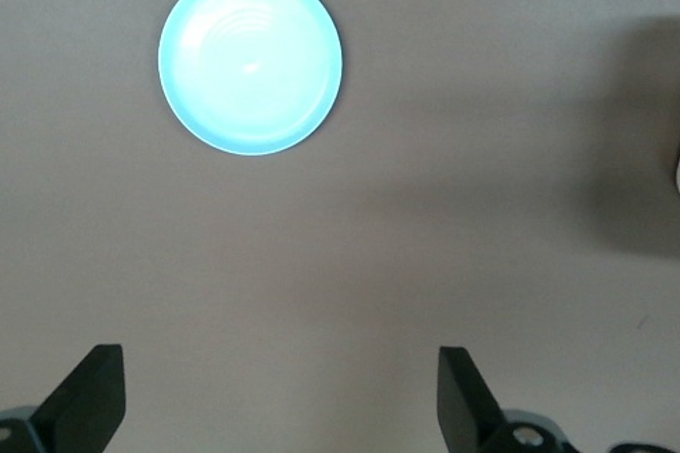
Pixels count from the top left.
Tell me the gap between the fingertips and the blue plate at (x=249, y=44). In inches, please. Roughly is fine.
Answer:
17 inches
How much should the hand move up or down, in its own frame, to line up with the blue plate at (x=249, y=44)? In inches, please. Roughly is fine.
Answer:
6 inches up
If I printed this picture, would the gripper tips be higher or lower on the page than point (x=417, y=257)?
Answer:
lower
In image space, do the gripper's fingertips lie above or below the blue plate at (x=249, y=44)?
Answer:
below
